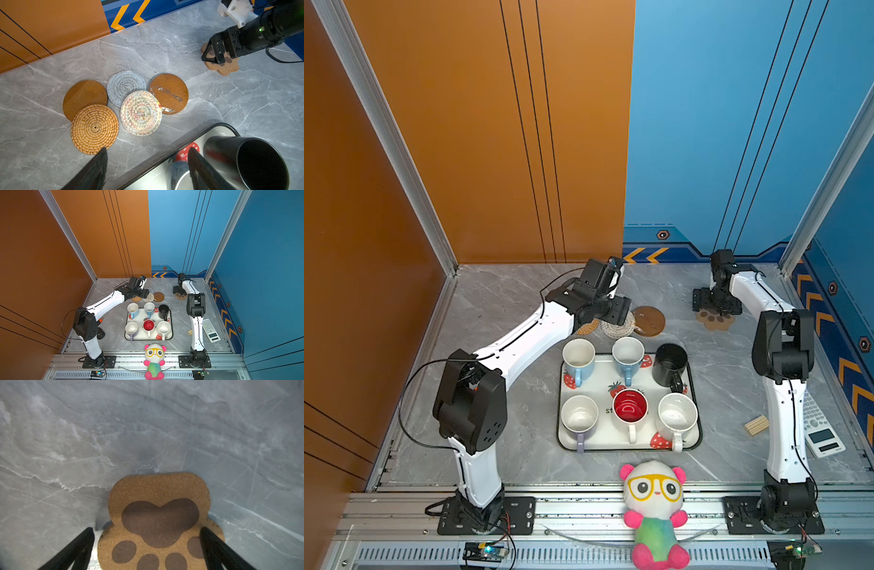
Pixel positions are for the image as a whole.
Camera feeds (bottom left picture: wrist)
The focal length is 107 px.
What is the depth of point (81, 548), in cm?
7.7
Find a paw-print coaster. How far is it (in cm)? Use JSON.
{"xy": [158, 511], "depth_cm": 9.5}
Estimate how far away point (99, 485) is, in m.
0.098
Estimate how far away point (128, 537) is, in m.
0.097
